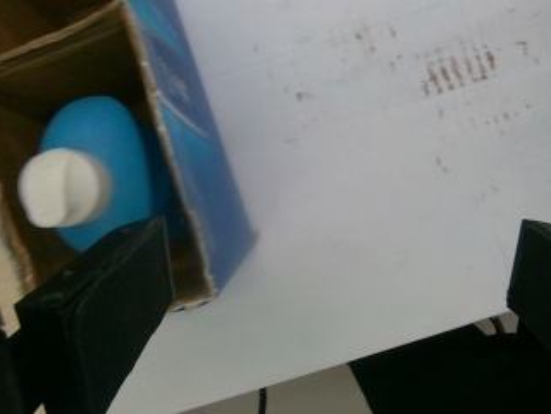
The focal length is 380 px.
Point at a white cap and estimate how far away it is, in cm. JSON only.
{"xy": [64, 181], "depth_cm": 15.0}
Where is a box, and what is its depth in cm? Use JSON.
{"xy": [33, 54], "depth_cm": 18.7}
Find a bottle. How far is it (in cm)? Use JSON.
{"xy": [95, 183], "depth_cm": 16.0}
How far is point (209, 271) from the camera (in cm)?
19.0
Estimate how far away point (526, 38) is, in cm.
34.5
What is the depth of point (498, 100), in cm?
35.0
